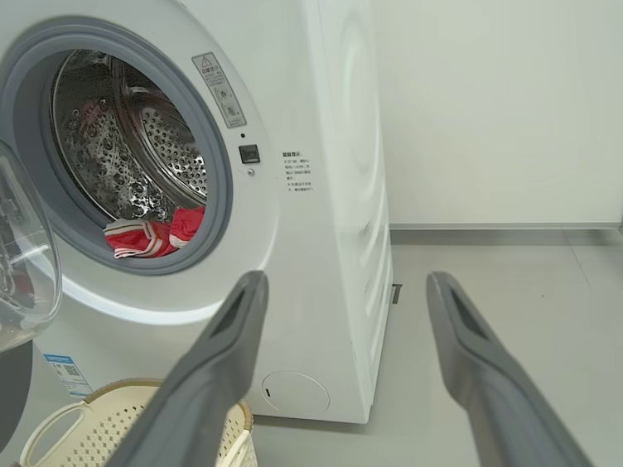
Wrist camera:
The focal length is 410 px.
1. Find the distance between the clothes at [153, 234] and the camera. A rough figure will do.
587 millimetres.
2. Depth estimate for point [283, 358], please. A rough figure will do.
571 millimetres.
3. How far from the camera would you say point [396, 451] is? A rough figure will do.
566 millimetres.
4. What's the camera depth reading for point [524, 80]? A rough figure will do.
823 millimetres.
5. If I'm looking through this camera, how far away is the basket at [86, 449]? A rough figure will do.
569 millimetres.
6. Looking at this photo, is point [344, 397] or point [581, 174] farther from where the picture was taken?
Point [581, 174].
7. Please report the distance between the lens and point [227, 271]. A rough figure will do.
545 millimetres.
